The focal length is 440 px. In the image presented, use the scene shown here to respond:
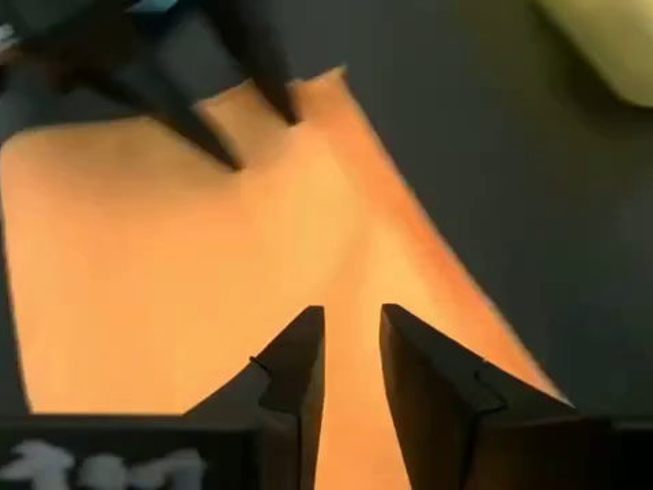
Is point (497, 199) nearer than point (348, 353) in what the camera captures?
No

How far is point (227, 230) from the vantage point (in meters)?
0.195

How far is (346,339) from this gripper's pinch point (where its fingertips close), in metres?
0.068

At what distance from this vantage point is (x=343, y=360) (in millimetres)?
170

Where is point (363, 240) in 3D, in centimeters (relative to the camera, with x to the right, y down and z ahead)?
(1.6, -0.2, 19.6)

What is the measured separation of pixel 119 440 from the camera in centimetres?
3.4

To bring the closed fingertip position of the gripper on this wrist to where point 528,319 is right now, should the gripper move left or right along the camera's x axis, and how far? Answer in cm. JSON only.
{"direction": "right", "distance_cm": 7.7}

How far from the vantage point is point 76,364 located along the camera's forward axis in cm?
16.4

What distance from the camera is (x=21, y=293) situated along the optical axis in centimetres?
17.7

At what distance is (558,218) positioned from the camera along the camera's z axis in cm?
20.7

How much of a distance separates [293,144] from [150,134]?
0.240 feet

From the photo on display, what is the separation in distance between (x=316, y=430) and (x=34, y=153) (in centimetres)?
21.0

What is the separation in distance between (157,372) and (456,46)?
23.8 centimetres

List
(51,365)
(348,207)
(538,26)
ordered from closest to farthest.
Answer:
(51,365) < (348,207) < (538,26)

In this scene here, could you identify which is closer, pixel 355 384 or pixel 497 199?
pixel 355 384

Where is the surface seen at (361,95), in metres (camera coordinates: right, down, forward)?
(0.019, -0.081, 0.240)

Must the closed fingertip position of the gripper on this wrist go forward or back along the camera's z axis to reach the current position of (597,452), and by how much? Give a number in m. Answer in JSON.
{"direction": "back", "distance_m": 0.072}

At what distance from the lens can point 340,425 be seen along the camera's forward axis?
159mm

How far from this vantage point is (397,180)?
0.699 ft

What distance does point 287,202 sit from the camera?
0.204 m

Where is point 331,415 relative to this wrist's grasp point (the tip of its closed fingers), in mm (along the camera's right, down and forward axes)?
(-4, 43, 51)

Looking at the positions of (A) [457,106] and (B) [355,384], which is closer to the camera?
(B) [355,384]

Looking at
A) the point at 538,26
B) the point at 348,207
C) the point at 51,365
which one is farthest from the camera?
the point at 538,26

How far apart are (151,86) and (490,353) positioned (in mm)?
166

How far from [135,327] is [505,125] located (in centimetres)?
20.3

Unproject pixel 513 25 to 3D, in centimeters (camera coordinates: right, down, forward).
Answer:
(11.4, -13.4, 27.3)

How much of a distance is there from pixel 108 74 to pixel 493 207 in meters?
0.171
